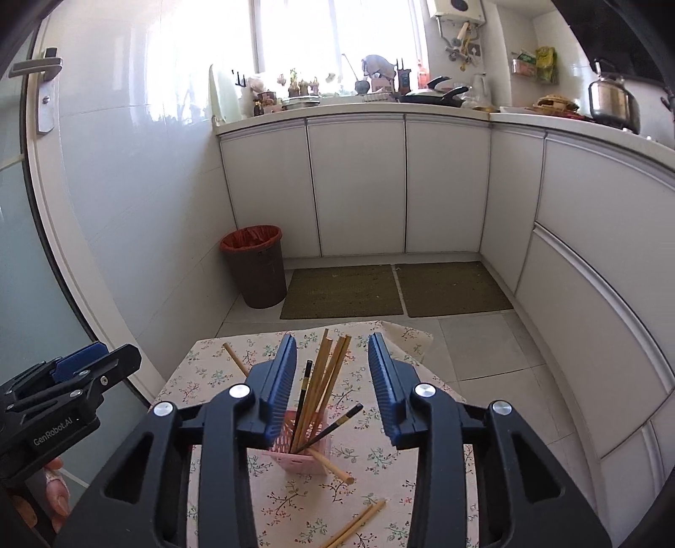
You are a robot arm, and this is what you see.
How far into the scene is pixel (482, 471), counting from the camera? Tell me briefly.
Depth: 5.7 centimetres.
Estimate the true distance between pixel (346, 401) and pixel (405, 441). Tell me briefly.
The distance is about 39.8 centimetres.
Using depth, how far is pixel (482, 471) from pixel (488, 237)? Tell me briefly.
~125.6 centimetres
